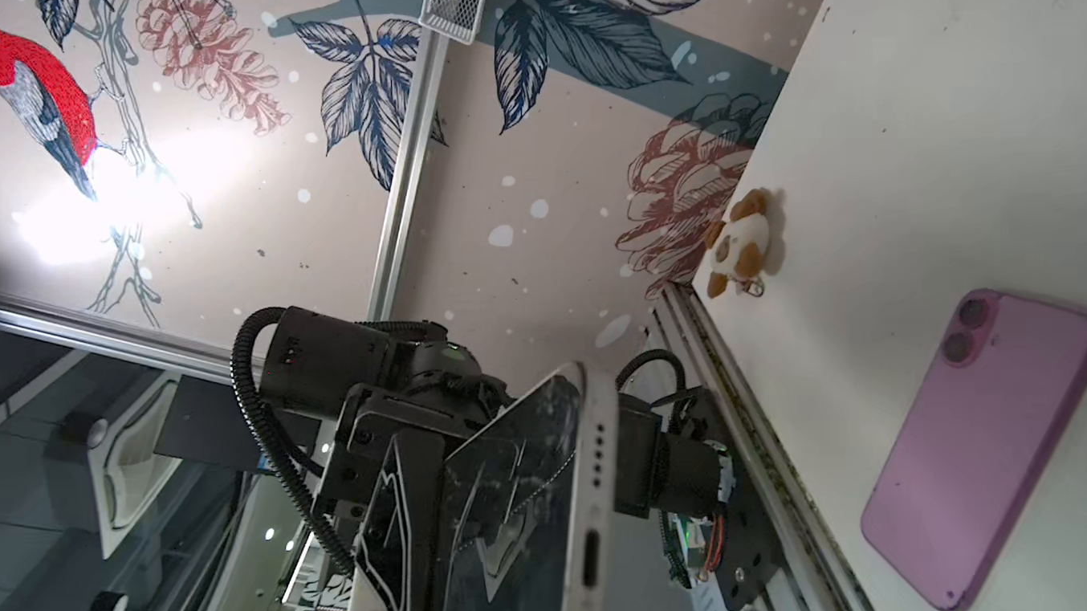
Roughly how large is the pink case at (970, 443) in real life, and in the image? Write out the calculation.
True size ≈ 14.4 cm
Endpoints: (902, 576), (1043, 303)
Size in pixels = sqrt((1043 - 902)^2 + (576 - 303)^2) = 307 px
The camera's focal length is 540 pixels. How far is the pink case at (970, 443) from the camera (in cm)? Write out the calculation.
Depth = focal length * true size / size in pixels = 540 * 14.4 / 307 = 25.3 cm
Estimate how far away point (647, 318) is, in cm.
76.6
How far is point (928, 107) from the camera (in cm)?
36.1
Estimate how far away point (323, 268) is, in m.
0.715
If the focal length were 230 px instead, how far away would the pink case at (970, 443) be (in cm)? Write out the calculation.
Depth = focal length * true size / size in pixels = 230 * 14.4 / 307 = 10.8 cm
